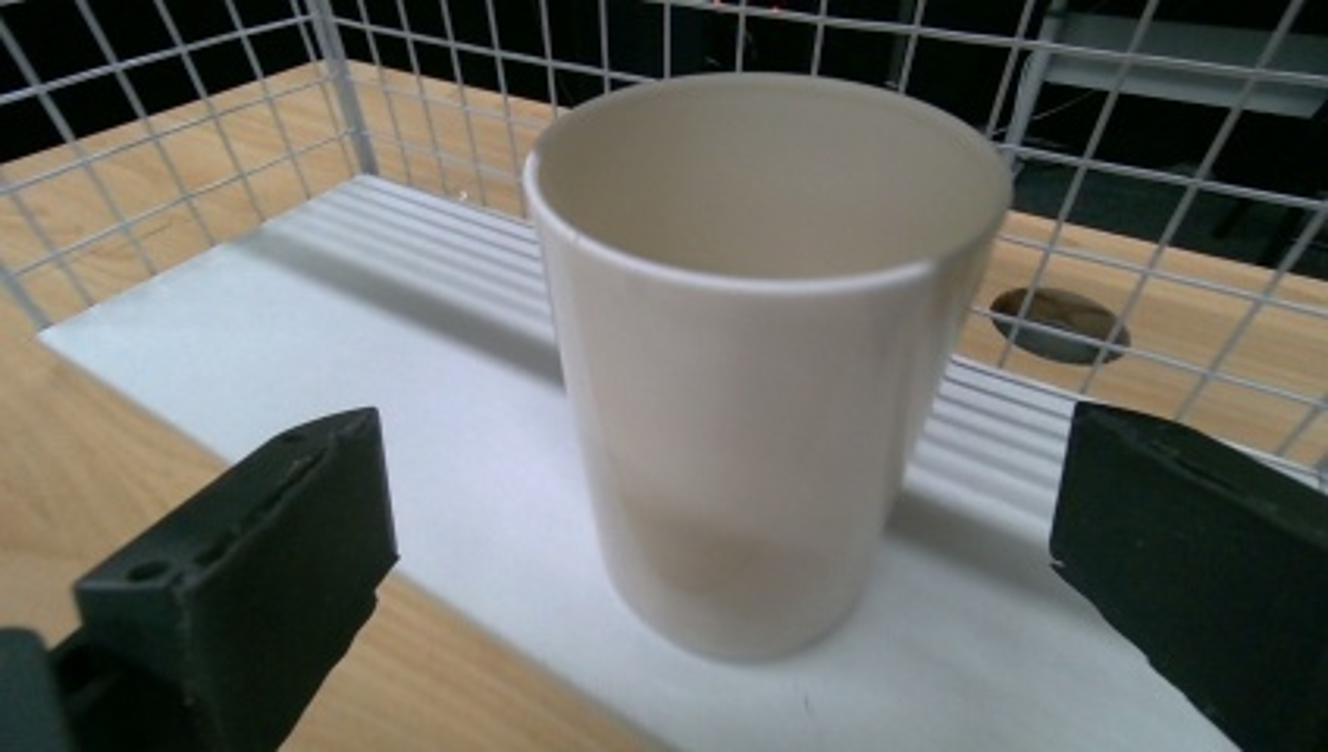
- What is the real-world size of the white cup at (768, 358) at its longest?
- Approximately 4.5 inches
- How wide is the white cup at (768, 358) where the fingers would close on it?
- Approximately 2.4 inches
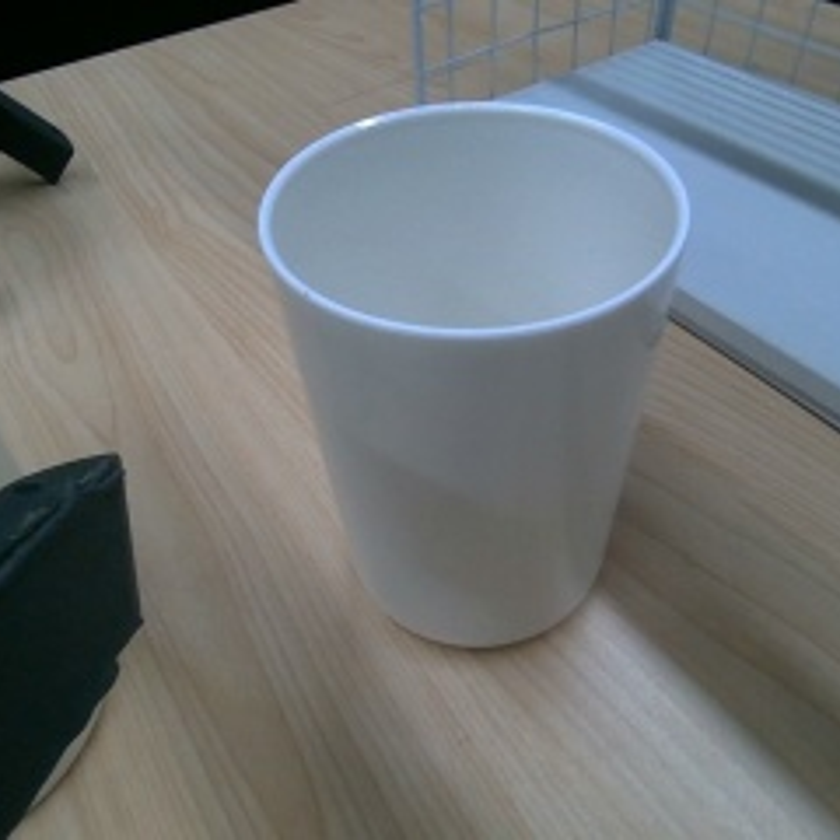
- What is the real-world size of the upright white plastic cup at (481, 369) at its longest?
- Approximately 4.5 inches
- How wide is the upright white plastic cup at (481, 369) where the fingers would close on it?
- Approximately 2.5 inches
